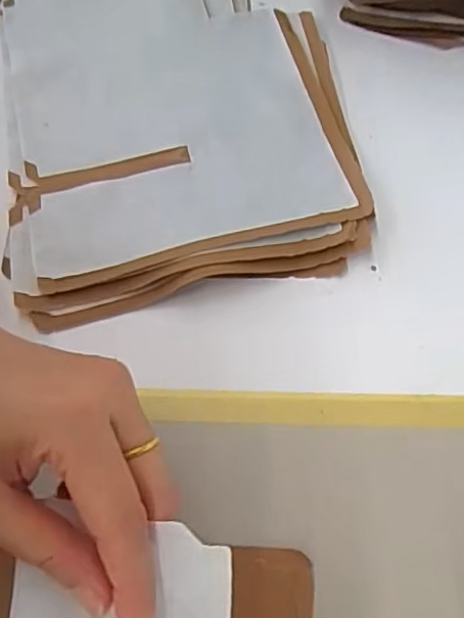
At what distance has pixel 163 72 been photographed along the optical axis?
40.3cm

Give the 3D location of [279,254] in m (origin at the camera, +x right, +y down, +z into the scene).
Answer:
(0.026, -0.030, 0.339)

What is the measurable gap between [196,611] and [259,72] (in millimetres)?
314

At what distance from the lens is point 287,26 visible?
1.389 ft

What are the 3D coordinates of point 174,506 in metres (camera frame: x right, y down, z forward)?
(-0.021, 0.071, 0.234)

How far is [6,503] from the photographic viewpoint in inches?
8.54

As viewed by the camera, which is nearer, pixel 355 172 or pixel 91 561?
pixel 91 561

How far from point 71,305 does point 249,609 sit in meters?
0.169

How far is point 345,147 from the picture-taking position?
1.223ft

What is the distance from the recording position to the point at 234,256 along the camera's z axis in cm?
33.4

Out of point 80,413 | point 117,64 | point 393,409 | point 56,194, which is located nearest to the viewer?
point 80,413

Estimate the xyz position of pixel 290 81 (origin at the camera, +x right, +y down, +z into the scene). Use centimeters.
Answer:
(3.9, -15.0, 39.6)

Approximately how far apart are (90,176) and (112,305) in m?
0.086

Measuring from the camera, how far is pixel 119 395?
226 millimetres

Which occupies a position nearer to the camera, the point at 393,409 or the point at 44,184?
the point at 393,409

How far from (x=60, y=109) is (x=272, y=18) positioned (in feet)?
0.527

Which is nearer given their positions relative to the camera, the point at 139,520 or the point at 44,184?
the point at 139,520

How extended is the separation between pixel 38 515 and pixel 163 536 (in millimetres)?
43

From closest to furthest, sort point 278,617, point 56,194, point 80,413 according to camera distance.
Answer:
point 80,413 → point 278,617 → point 56,194

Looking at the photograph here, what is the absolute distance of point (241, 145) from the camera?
0.384m

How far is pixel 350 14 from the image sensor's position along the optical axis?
1.386 feet

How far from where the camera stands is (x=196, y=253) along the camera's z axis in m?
0.332

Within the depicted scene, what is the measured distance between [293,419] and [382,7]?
0.952 feet
